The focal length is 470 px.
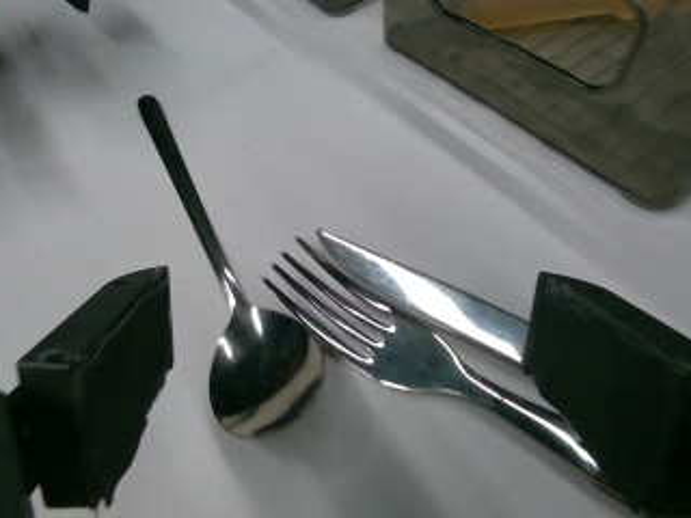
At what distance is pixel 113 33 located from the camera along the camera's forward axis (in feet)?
0.88

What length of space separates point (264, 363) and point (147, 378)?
0.06 metres

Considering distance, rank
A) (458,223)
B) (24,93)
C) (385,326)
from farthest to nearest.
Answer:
(24,93) > (458,223) > (385,326)

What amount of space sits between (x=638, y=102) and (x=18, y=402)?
17.6 cm

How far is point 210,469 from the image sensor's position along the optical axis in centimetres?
13.4

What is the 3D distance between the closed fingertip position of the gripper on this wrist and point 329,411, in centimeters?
4.7

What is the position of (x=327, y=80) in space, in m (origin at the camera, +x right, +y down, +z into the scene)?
(-0.009, -0.086, 0.225)

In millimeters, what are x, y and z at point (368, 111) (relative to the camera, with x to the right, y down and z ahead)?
(10, -66, 212)

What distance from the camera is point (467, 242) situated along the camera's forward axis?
0.558 ft

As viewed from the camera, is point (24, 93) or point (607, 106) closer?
point (607, 106)

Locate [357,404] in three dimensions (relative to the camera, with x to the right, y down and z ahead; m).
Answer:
(0.003, 0.044, 0.142)

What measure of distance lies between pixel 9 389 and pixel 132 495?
6.2cm

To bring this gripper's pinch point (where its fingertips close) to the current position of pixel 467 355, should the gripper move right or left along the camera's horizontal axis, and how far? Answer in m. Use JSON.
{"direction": "right", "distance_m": 0.039}

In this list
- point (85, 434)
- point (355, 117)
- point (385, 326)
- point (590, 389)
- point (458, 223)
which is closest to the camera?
point (85, 434)

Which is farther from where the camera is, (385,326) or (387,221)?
(387,221)

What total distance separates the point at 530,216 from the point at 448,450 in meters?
0.09

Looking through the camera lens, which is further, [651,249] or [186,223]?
[186,223]

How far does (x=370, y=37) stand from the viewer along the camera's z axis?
0.24 metres

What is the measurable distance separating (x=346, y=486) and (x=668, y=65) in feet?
0.49

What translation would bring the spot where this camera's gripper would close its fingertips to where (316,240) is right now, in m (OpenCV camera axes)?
(-0.009, -0.016, 0.063)

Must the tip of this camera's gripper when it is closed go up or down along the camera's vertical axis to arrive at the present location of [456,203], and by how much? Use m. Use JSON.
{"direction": "up", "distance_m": 0.029}

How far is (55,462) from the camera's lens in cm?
6.0

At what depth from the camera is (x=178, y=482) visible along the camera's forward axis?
0.435 feet

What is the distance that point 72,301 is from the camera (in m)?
0.17

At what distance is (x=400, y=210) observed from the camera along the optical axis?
18.0 centimetres

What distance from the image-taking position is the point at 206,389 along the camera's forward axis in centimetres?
14.7

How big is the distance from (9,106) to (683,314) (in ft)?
1.03
